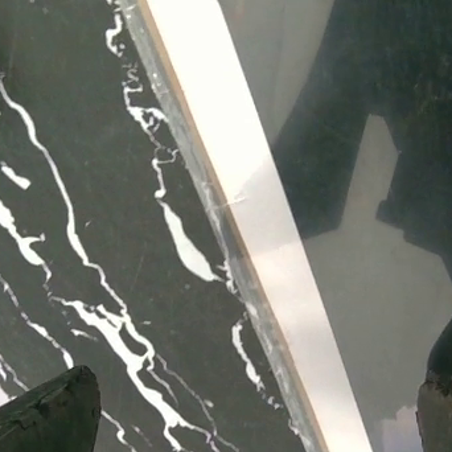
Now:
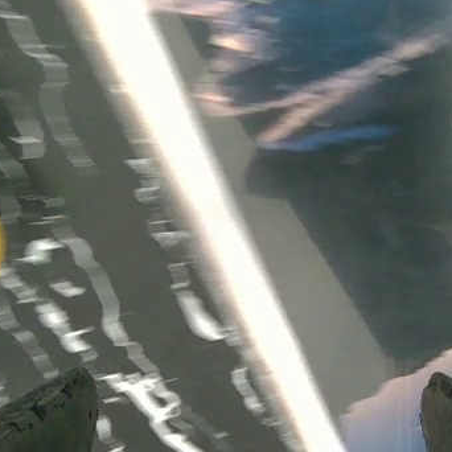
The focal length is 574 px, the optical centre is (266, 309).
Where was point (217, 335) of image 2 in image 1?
[211, 274]
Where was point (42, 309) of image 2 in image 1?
out of view
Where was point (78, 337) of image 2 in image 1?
[30, 246]
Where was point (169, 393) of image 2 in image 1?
[142, 338]
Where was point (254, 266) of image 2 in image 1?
[271, 179]
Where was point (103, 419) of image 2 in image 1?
[69, 354]
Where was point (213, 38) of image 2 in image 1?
out of view
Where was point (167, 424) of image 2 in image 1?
[140, 376]
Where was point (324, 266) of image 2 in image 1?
[383, 195]
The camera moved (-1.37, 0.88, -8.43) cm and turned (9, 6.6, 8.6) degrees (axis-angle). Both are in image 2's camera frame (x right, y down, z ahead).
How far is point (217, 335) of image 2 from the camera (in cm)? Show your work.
Match in image 1: (211, 274)
Lens distortion: small
Without the rotation = (211, 274) rotated by (-9, -6.6, -8.6) degrees = (145, 378)
Shift in x = 145 - 217 = -72 px
Pixels from centre = 145 - 266 = -121 px
Depth = (focal length * move right - pixels from centre * move ahead) / shift = (574 * (-1.37) - (-121) * (-8.43)) / (-72) = (-786.38 - 1020.03) / (-72) = -1806.41 / (-72) = 25.1 cm
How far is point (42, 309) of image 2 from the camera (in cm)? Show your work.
Match in image 1: out of view, so can't triangulate
Estimated depth: about 26.7 cm
